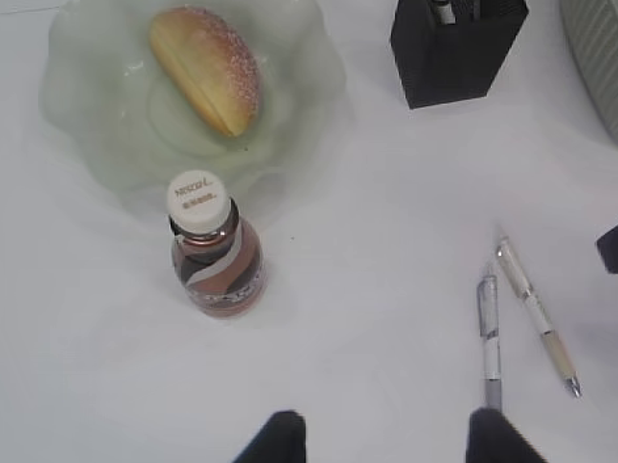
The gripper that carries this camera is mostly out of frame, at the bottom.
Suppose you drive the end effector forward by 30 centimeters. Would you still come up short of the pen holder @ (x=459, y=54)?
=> yep
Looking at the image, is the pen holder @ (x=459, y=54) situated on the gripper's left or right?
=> right
